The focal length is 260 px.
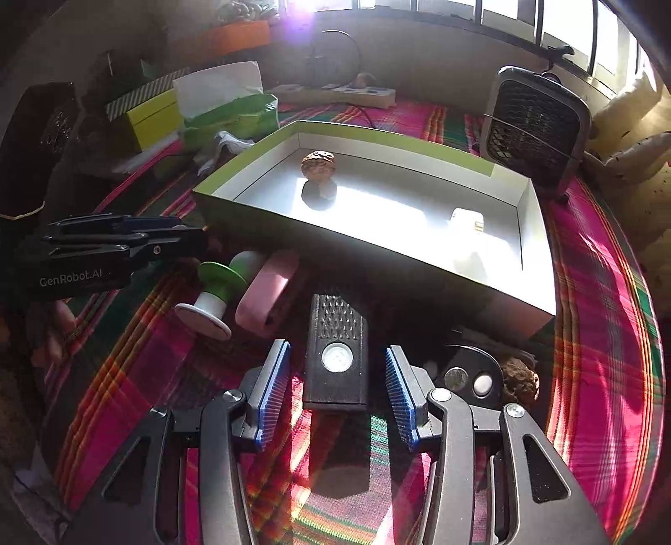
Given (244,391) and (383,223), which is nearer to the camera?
(244,391)

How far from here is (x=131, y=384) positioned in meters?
0.114

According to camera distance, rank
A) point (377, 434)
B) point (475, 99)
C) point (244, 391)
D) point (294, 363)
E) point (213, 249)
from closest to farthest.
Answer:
point (244, 391)
point (377, 434)
point (294, 363)
point (213, 249)
point (475, 99)

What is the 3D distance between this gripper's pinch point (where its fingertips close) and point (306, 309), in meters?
0.030

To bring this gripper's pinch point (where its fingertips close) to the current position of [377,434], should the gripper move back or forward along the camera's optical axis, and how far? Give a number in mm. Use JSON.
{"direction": "back", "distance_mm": 27}

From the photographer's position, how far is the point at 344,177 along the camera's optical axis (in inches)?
8.57

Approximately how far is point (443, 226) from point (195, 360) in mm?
187

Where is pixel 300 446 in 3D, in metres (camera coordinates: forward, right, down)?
(0.100, -0.015, 0.076)

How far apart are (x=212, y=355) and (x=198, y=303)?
3.1 centimetres

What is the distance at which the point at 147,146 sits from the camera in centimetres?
36.2

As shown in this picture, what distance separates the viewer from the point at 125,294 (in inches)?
6.13

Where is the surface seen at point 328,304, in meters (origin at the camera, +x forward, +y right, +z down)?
(0.117, -0.002, 0.011)

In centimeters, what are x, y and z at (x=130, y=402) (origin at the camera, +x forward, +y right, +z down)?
(10.8, -12.3, 7.3)

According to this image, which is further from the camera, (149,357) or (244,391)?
(149,357)

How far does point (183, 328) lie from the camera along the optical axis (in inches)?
5.45

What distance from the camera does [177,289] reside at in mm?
156

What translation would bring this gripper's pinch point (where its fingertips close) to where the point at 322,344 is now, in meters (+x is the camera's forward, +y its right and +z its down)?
(-0.022, -0.006, -0.010)

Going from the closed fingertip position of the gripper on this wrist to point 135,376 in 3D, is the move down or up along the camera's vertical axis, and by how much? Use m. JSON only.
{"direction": "down", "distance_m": 0.023}

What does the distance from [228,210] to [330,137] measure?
0.144 meters

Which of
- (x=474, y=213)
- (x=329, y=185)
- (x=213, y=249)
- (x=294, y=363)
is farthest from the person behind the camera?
(x=329, y=185)

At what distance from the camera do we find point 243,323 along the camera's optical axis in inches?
4.85

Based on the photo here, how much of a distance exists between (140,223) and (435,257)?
210 millimetres

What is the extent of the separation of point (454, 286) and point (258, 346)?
0.104 metres

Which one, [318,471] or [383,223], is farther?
[383,223]

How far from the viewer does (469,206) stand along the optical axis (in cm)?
19.0

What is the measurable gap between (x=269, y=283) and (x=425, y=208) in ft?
0.438

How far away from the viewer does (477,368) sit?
9.5cm
